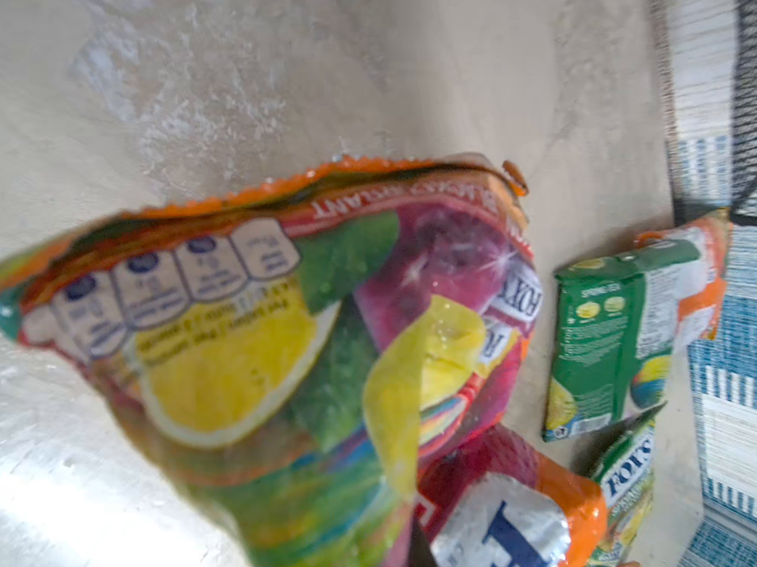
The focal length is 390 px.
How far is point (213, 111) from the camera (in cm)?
14.8
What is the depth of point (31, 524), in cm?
14.6
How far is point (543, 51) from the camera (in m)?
0.23
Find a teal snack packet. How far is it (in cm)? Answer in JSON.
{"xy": [623, 292], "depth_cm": 29.5}
